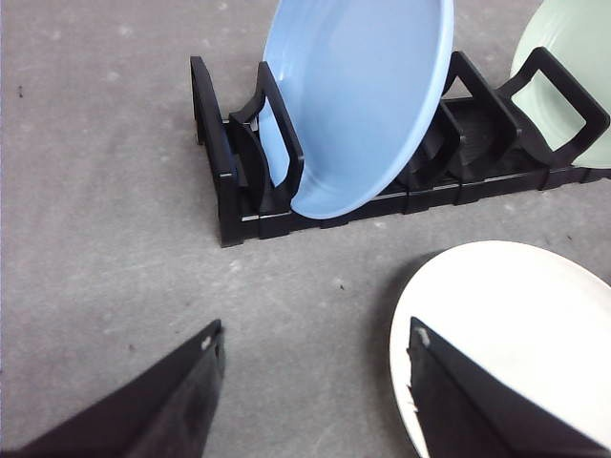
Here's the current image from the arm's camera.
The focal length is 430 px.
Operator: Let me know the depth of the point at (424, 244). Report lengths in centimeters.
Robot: 36 centimeters
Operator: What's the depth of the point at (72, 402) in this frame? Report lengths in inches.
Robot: 10 inches
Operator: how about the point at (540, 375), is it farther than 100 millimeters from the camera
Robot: yes
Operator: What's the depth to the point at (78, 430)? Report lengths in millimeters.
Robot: 72 millimeters
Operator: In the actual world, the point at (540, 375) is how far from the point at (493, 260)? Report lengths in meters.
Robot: 0.09 meters
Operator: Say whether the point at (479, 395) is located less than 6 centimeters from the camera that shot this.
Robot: no
